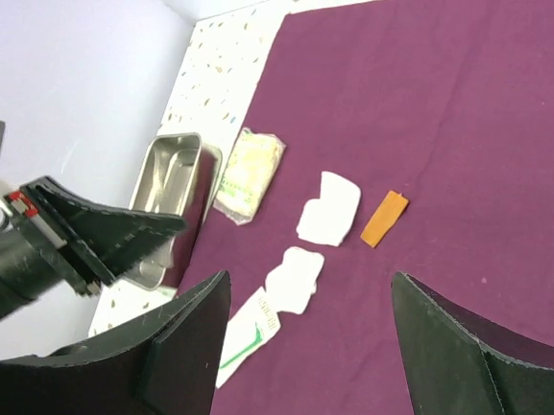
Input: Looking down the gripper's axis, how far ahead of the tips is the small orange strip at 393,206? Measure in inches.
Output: 6.9 in from the fingertips.
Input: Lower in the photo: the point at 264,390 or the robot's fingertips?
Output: In the photo, the point at 264,390 appears lower than the robot's fingertips.
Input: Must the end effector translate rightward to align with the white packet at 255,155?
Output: no
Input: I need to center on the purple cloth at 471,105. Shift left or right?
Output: Right for the purple cloth at 471,105.
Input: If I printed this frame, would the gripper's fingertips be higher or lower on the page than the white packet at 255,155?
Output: The gripper's fingertips are lower in the frame.
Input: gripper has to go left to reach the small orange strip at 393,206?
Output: no
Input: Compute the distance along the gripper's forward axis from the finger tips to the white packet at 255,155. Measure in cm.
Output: 30.4 cm in the pointing direction.
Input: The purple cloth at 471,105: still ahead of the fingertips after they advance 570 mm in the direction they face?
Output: no
